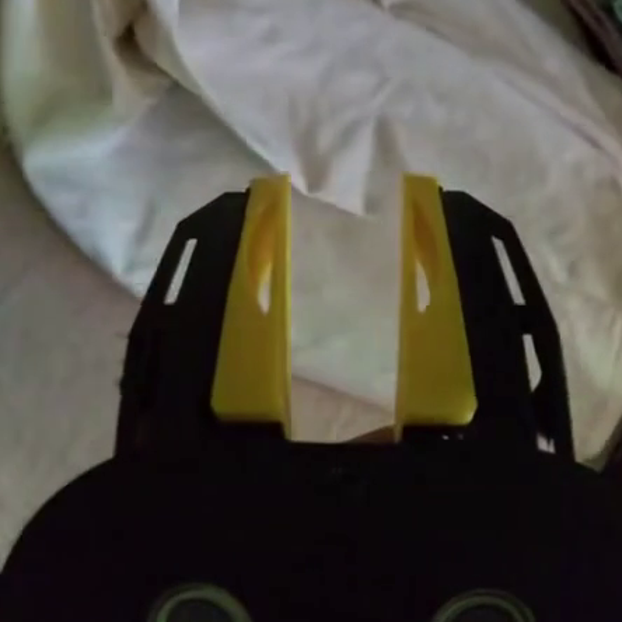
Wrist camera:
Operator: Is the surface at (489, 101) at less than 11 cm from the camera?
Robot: nope
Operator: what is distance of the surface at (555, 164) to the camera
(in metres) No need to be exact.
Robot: 0.25
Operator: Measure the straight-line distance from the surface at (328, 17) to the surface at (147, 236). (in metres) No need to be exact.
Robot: 0.16
